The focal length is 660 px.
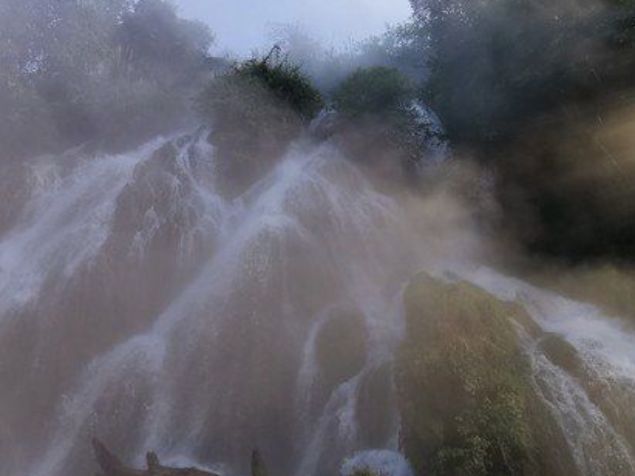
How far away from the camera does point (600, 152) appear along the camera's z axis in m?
25.1

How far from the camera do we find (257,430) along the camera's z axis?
670 inches

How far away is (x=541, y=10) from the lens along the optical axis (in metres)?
25.6

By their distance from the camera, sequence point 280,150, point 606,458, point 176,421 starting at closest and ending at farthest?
1. point 606,458
2. point 176,421
3. point 280,150

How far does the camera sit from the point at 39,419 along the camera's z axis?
724 inches

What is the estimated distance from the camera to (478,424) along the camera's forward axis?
13.7 metres

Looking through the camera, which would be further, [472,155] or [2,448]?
[472,155]

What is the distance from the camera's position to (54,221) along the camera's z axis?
24.9 m

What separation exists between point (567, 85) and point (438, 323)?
13.9 m

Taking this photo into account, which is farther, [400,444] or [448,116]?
[448,116]

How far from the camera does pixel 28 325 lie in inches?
800

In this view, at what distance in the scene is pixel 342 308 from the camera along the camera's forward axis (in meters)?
19.4

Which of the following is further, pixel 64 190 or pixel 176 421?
pixel 64 190

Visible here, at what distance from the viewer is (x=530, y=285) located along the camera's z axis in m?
23.5

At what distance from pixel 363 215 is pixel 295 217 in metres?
2.68

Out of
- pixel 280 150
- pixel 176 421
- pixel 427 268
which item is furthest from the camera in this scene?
pixel 280 150

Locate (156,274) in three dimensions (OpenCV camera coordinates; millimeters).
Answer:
(-5485, 1234, 22180)

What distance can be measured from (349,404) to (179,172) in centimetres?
1348

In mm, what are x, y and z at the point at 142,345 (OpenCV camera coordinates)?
(-5181, 3177, 19310)

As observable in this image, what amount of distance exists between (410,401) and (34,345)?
11981 millimetres

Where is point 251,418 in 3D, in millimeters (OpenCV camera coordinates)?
(-1753, 4709, 17234)

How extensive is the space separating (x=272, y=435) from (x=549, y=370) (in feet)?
22.7

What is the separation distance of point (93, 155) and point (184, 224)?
32.6 feet
